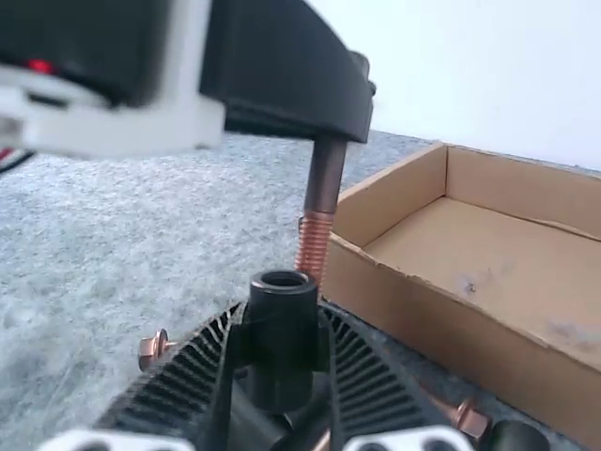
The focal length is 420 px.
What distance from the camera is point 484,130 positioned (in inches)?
17.22

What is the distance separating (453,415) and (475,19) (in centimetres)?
37.3

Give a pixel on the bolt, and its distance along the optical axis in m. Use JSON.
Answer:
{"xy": [315, 231], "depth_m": 0.114}

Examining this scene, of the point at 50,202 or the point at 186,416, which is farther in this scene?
the point at 50,202

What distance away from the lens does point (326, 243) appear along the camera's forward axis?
0.12m

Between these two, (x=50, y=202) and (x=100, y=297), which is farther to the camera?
(x=50, y=202)

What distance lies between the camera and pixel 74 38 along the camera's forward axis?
4.6 centimetres

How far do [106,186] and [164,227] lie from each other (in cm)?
10.1

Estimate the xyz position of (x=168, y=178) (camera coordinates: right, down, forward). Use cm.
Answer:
(-12.4, -4.2, 37.0)

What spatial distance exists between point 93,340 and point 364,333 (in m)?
0.15

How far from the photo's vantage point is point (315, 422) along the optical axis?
155 mm

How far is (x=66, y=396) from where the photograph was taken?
17.1cm

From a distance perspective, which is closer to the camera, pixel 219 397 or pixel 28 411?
pixel 219 397

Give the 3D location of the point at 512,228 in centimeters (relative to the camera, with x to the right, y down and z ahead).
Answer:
(13.7, 0.2, 28.9)

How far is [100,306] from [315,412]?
0.424ft

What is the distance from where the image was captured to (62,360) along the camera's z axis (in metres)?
0.19

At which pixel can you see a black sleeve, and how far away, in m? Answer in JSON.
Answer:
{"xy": [280, 323], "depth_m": 0.107}

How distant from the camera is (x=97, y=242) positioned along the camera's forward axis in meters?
0.27

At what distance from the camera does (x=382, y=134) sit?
0.48 meters
